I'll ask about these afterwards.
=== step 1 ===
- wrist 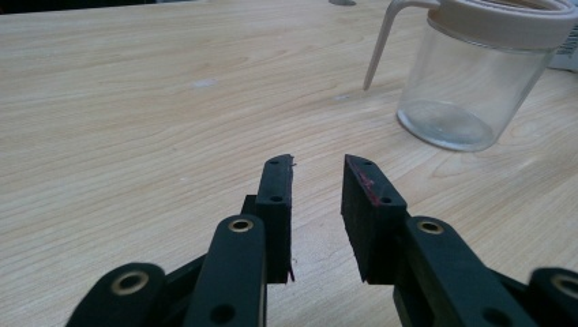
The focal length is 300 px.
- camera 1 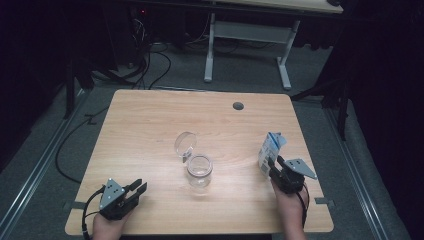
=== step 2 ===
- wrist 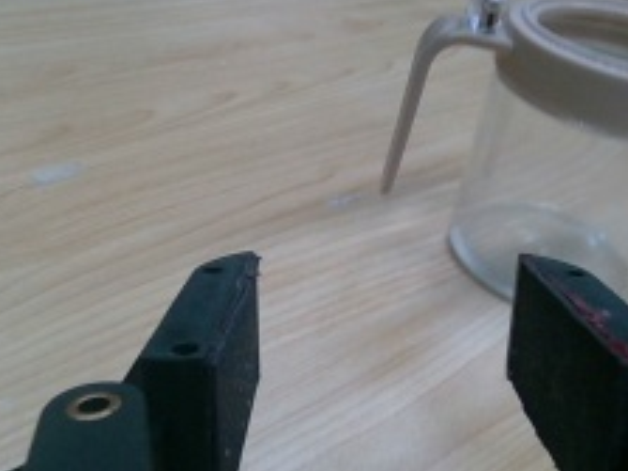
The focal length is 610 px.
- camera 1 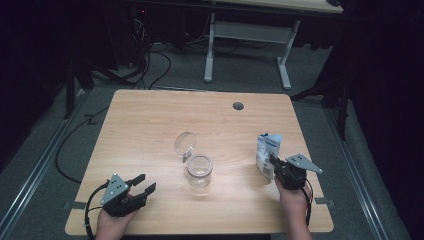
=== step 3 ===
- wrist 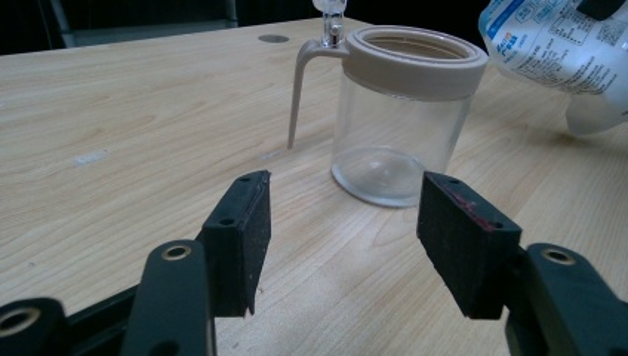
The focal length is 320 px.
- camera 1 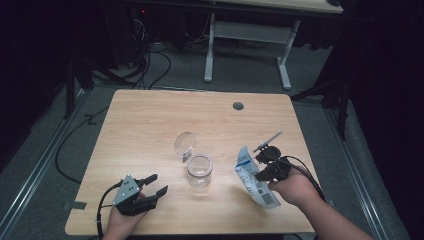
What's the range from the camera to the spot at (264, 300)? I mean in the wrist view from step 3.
15.0 cm

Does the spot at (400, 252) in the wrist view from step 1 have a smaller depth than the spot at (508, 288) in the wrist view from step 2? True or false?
true

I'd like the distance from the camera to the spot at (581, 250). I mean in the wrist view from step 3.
19.2 cm

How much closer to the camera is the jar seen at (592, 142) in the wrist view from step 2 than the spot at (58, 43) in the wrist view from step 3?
110.6 cm

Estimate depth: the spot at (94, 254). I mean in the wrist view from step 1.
14.0 cm

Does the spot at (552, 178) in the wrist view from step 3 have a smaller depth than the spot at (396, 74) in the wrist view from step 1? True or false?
true

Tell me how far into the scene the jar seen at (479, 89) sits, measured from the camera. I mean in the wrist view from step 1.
18.5 cm

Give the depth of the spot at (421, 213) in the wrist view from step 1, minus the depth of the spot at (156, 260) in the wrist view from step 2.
-6.0 cm

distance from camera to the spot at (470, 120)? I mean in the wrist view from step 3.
32.5 cm

